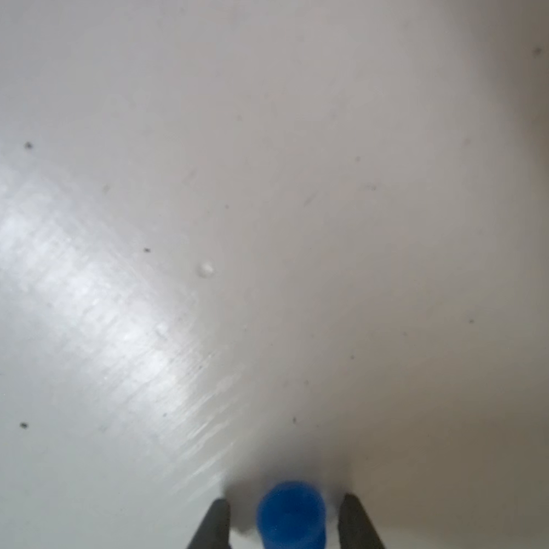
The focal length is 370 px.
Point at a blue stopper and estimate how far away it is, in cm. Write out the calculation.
Pixel: (292, 511)
Edges: (261, 535), (325, 535)
Size in the image = 325 - 261 = 64 px
True size: about 1.6 cm
Depth = focal length * true size / size in the image = 370 * 1.6 / 64 = 9.2 cm
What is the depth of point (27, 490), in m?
0.097
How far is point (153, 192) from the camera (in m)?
0.074
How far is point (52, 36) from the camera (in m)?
0.065
